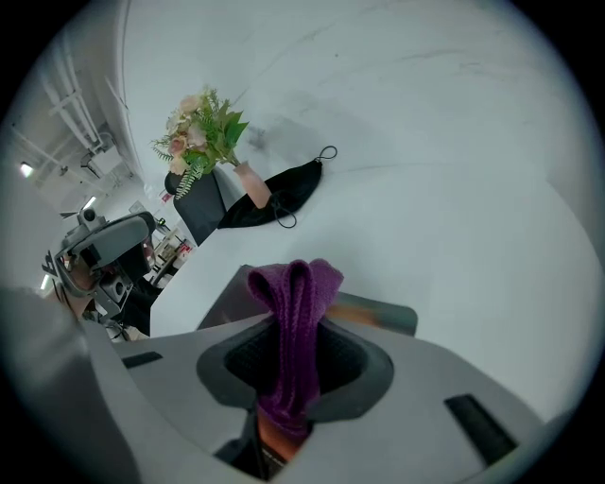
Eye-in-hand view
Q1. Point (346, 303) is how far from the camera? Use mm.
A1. Approx. 120 mm

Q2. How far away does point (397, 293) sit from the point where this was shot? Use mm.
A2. Approx. 107 mm

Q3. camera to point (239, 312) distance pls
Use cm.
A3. Approx. 16.1 cm

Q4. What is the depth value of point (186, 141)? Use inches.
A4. Approx. 7.2 in

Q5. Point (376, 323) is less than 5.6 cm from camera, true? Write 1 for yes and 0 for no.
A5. 0

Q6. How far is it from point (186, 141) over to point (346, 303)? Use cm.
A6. Approx. 34.7 cm

